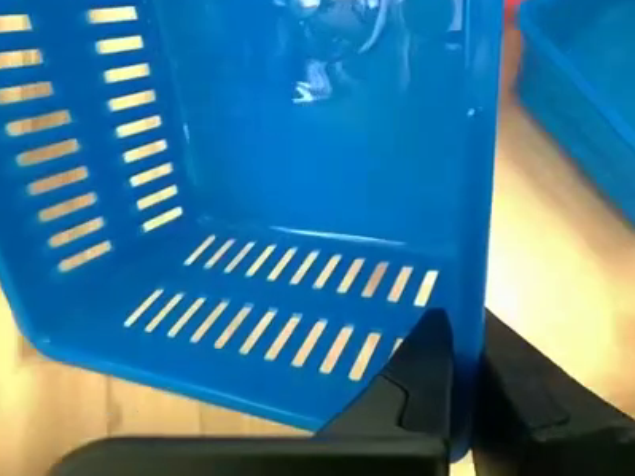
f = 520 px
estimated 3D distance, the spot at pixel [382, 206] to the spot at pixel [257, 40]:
60mm
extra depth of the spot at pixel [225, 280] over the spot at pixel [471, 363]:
79mm
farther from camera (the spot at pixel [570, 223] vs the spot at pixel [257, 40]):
the spot at pixel [570, 223]
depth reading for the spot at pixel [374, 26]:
136mm
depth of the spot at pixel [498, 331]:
87mm
